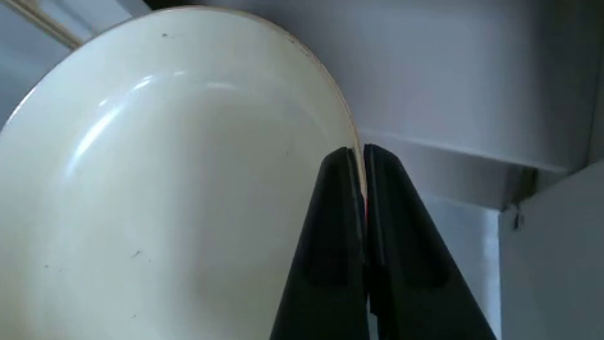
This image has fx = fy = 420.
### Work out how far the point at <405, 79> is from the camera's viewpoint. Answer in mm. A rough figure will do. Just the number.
540

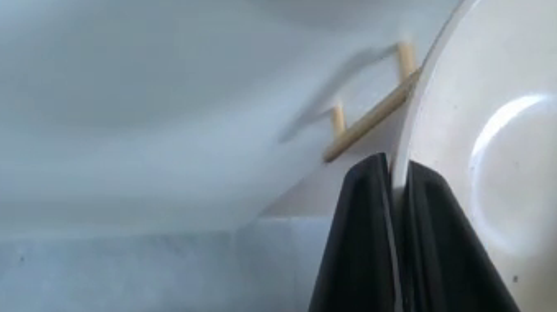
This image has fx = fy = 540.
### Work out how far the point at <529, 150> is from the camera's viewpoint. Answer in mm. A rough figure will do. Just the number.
158

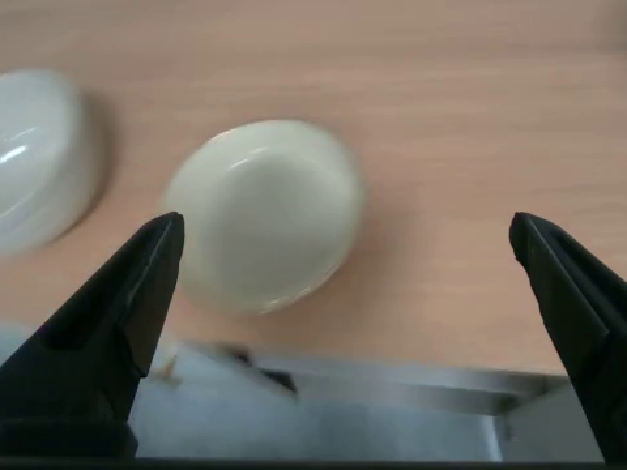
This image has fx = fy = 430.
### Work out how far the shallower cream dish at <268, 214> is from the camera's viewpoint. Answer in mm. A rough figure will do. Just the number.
365

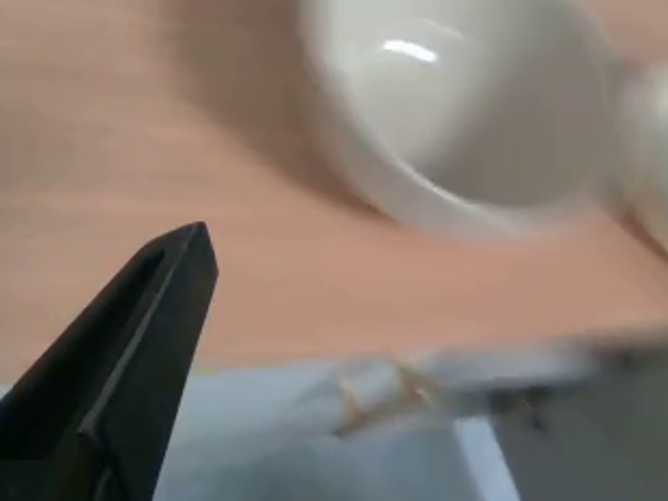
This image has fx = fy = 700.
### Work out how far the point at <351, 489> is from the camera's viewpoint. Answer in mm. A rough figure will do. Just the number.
1042

